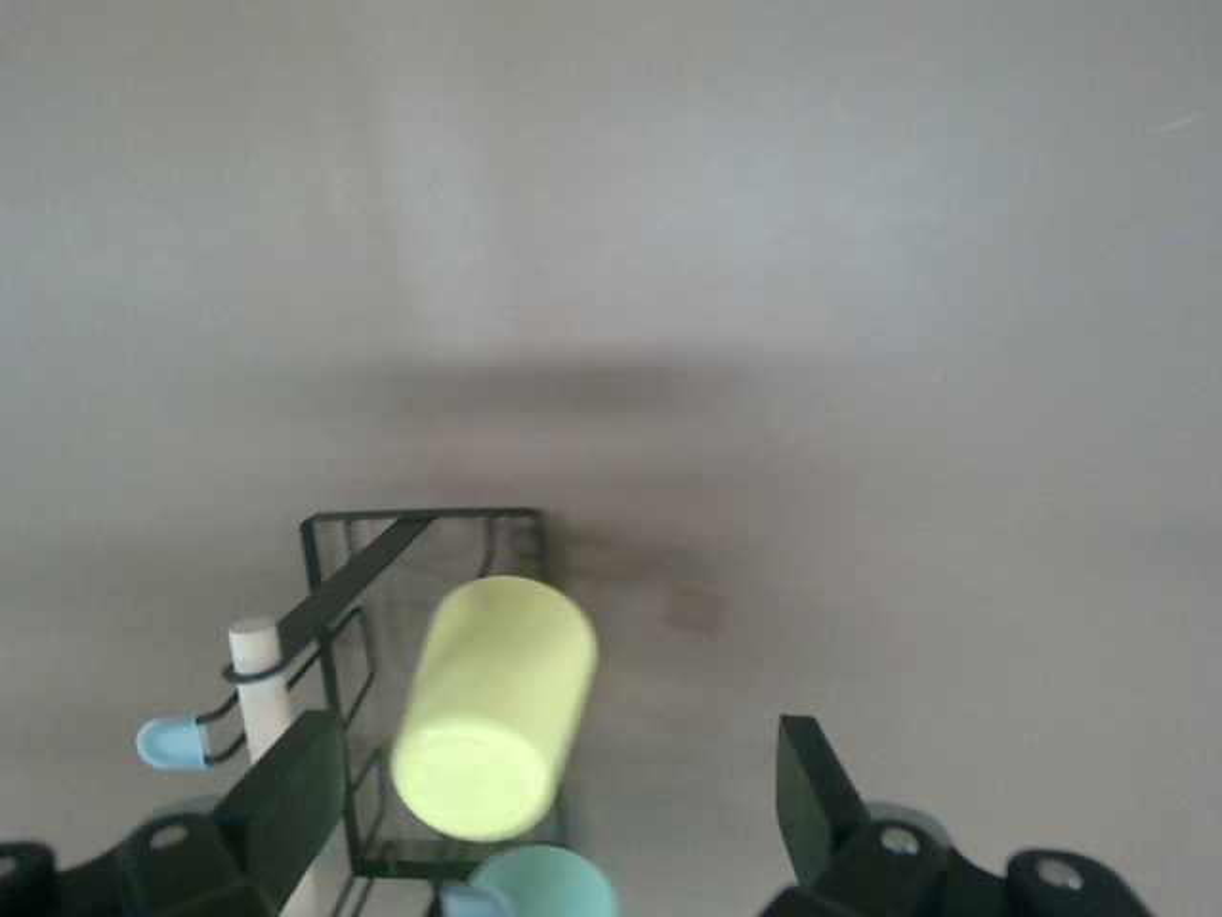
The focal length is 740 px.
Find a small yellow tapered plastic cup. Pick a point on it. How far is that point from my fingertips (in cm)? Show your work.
Where the fingertips would meet: at (567, 730), depth ≈ 16.4 cm
Small yellow tapered plastic cup: at (510, 648), depth ≈ 28.7 cm
Ahead = object depth − fingertip depth = 28.7 − 16.4 = 12.3 cm
Right of the fingertips ≈ -3.0 cm
Down from the fingertips ≈ 1.3 cm
Total distance = √(ahead² + right² + down²) = √(12.3² + (-3.0)² + 1.3²) = 12.7 cm
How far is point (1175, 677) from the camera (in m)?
0.392
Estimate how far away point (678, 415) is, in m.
0.380
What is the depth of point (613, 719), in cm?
42.1
